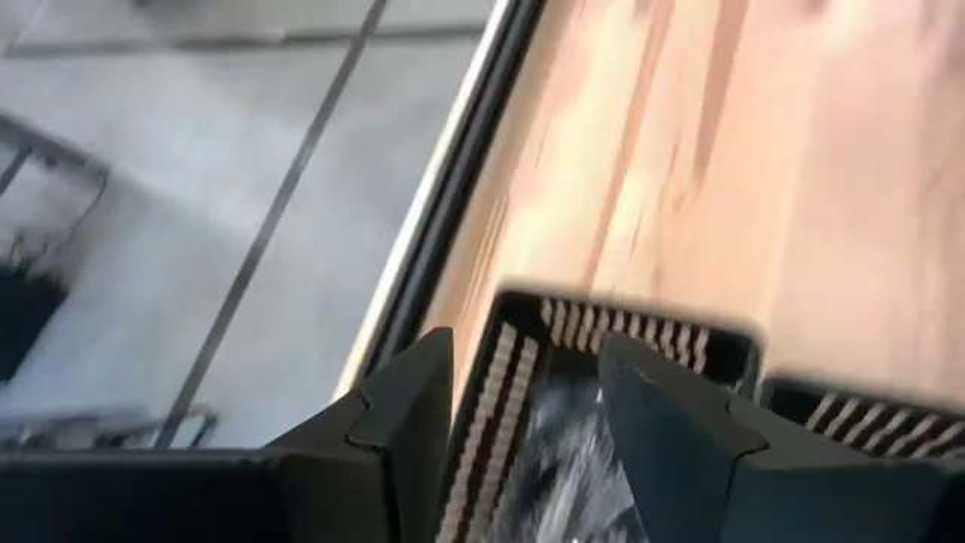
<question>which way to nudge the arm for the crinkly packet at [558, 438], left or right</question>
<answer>right</answer>
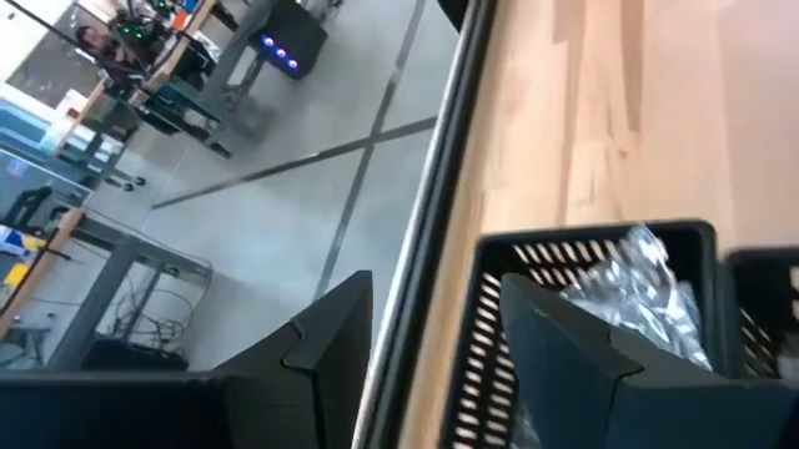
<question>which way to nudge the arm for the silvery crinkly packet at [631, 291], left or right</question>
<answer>right</answer>
